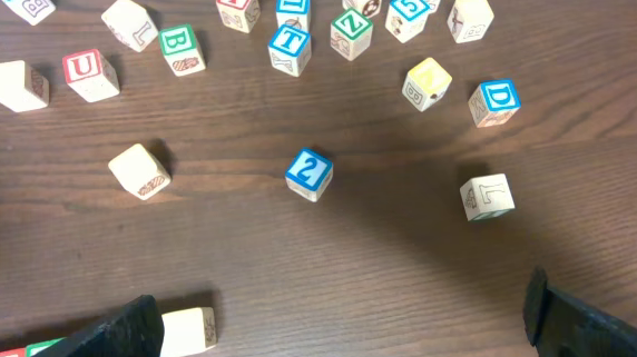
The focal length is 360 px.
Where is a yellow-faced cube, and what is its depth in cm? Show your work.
Position in the image: (428, 80)
Edge pixels: (409, 100), (441, 68)
Apparent size = √((441 − 409)² + (100 − 68)²) = 45 px
Actual size ≈ 4.0 cm
Distance = focal length × actual size ÷ apparent size = 360 × 4.0 ÷ 45 = 32.0 cm
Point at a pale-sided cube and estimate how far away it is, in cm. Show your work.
Position in the image: (484, 191)
Edge pixels: (463, 203), (509, 191)
Apparent size = √((509 − 463)² + (203 − 191)²) = 48 px
Actual size ≈ 3.8 cm
Distance = focal length × actual size ÷ apparent size = 360 × 3.8 ÷ 48 = 28.5 cm
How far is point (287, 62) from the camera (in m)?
0.339
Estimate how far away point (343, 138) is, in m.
0.337
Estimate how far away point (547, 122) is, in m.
0.350
